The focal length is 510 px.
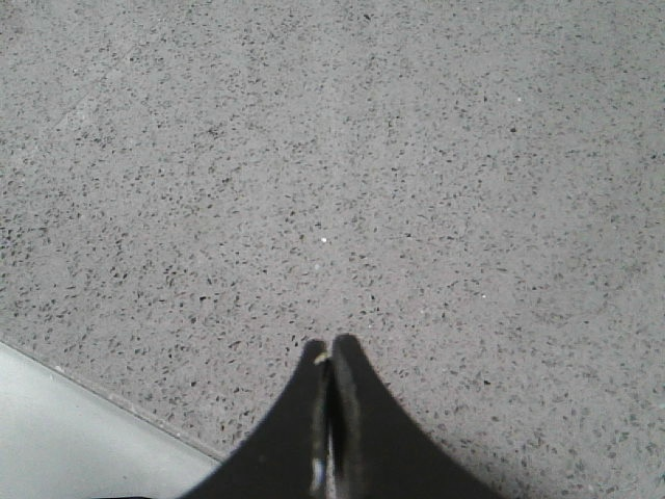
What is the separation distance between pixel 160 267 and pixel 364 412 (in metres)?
0.189

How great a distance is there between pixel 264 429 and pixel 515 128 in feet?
0.847

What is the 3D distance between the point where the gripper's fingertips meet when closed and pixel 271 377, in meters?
0.112

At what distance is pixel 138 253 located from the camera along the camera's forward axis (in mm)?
253

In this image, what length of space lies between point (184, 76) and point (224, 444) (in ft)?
0.709

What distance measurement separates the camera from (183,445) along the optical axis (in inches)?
8.25

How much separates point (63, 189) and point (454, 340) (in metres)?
0.213

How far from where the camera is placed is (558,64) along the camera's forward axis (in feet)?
1.034

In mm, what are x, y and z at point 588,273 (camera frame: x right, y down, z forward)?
(122, 17, 243)

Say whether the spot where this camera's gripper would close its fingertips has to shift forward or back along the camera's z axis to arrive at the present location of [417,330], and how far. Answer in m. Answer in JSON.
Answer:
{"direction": "forward", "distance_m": 0.114}

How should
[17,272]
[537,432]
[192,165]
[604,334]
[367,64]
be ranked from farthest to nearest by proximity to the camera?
[367,64], [192,165], [17,272], [604,334], [537,432]

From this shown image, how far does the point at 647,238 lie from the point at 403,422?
0.748 ft

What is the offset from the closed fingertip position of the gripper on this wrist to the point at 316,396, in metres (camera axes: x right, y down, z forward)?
(-0.005, -0.005, -0.030)

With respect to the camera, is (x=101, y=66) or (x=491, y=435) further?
(x=101, y=66)

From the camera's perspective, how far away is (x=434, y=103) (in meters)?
0.301

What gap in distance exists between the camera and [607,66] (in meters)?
0.314

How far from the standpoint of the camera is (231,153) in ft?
0.931

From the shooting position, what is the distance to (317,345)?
0.362 ft

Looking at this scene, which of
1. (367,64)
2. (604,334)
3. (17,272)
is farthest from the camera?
(367,64)

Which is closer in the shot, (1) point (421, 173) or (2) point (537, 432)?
(2) point (537, 432)

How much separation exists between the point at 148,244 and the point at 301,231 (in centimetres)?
7.6

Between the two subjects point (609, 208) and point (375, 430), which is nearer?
point (375, 430)

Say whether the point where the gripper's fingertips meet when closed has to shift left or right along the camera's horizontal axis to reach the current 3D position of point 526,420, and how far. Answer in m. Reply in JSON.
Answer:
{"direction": "right", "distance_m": 0.077}

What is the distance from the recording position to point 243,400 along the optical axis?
21.6 cm

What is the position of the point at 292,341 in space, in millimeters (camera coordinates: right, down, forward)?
(-16, 46, 229)

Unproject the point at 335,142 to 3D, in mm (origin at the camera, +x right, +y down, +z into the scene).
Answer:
(3, -53, 287)

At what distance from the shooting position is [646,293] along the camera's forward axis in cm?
23.8
